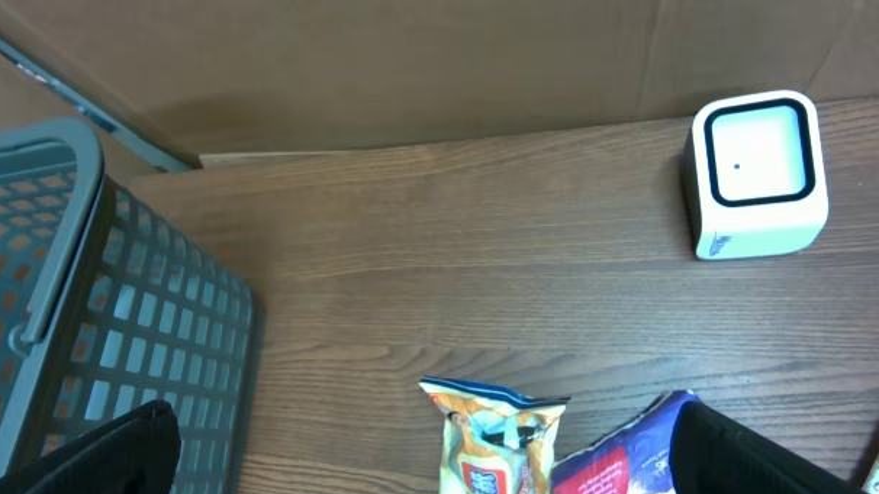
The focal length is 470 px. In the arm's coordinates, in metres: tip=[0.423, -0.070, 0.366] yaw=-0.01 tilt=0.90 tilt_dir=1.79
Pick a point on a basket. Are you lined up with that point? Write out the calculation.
Basket: pixel (103, 320)
Spot straight below the gripper: (523, 458)
Offset right in the image ≈ -0.277 m
Offset up in the image ≈ 0.086 m
Image right, in the arm's axes = (cos(yaw), sin(yaw)) = (cos(-0.01), sin(-0.01)) = (1.000, -0.010)
Image up, in the arm's axes = (-sin(yaw), cos(yaw)) = (0.010, 1.000)
Move = offset right · image right + offset up · image up = -0.277 · (1.000, -0.010) + 0.086 · (0.010, 1.000) = (-0.276, 0.089) m
Target = tip + move = (0.423, -0.070) + (-0.276, 0.089) = (0.147, 0.019) m
Length of the move = √((-0.276)² + 0.089²) = 0.290 m
Lined up (within 0.02 m)? 0.290 ≥ 0.02, so no
